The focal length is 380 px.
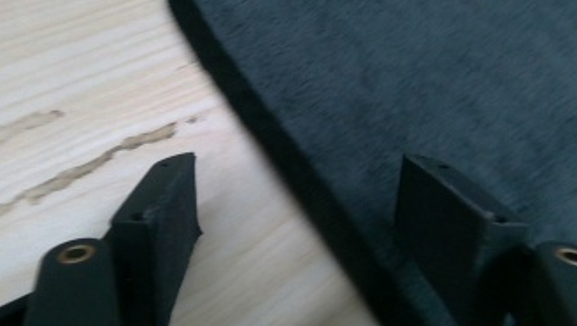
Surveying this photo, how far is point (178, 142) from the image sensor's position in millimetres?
119

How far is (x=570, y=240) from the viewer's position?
3.94 inches

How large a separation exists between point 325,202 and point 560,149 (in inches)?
2.88

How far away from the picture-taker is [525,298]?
0.069m

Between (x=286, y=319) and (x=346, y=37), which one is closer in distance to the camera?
(x=286, y=319)

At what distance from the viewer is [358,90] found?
0.121 m

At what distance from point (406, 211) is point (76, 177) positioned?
0.306ft

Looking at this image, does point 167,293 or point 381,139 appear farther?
point 381,139

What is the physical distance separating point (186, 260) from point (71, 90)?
7.5 centimetres

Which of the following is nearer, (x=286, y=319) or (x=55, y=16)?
(x=286, y=319)

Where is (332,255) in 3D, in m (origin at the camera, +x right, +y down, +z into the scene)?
(0.012, 0.025, 0.106)

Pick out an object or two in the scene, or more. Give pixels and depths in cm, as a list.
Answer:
- cloth (435, 58): 13.6 cm

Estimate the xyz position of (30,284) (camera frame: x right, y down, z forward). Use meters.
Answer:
(-0.067, 0.032, 0.095)

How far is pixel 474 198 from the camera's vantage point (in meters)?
0.076

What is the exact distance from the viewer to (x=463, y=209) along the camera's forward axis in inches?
2.98

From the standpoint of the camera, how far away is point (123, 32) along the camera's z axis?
0.451ft

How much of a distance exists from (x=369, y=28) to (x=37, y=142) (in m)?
0.120

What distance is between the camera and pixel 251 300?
0.333 ft
